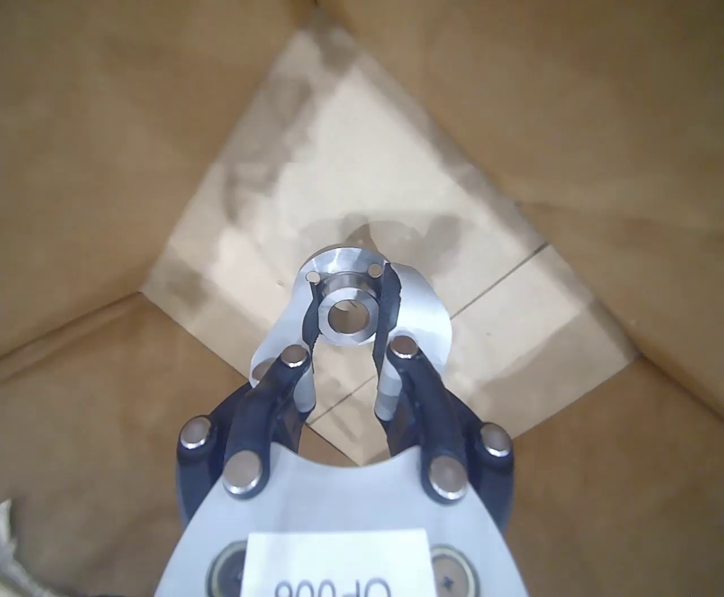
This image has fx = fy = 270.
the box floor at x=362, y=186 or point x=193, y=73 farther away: the box floor at x=362, y=186
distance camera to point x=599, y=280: 0.131 m
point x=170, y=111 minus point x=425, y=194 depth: -0.041 m
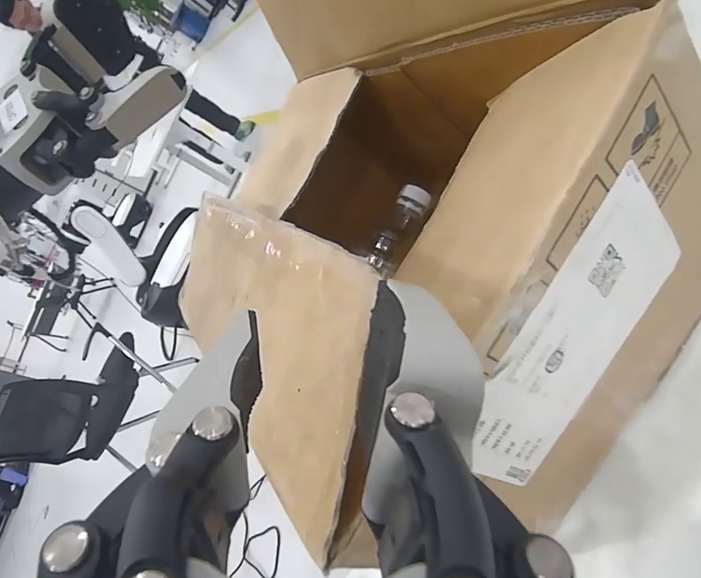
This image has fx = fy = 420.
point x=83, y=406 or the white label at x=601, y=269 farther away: point x=83, y=406
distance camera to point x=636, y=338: 0.204 m
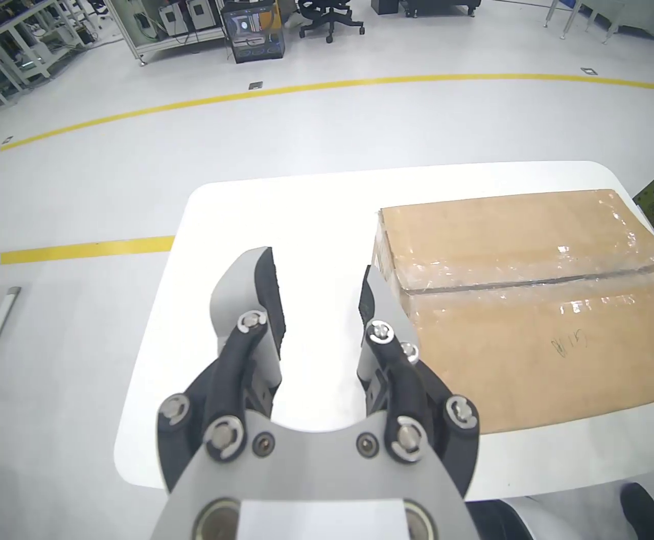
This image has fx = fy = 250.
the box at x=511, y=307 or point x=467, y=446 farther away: the box at x=511, y=307
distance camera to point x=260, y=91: 2.045 m
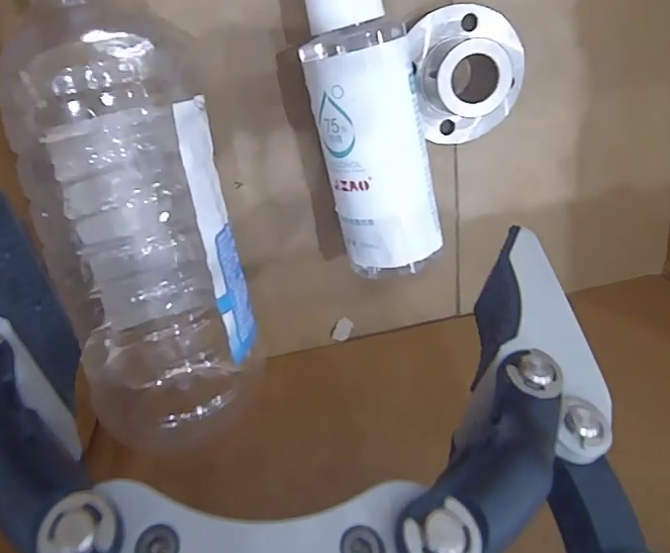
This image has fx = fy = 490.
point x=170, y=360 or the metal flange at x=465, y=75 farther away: the metal flange at x=465, y=75
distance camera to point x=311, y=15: 0.162 m
